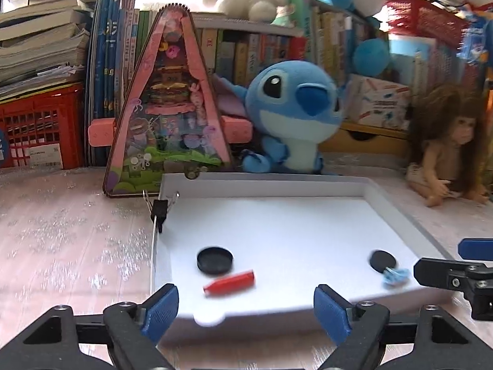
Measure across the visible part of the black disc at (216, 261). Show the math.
Real size ~ 3.3 cm
Endpoints: (197, 261), (232, 261)
Size in the image = 232 - 197 = 35 px
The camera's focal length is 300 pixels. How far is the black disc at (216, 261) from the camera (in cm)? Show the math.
Distance from the camera = focal length * real size / size in the image = 300 * 3.3 / 35 = 28.3 cm
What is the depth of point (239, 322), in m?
0.19
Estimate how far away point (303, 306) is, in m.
0.20
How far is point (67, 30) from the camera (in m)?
0.30
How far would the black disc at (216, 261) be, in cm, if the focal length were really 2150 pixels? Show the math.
Distance from the camera = focal length * real size / size in the image = 2150 * 3.3 / 35 = 202.7 cm
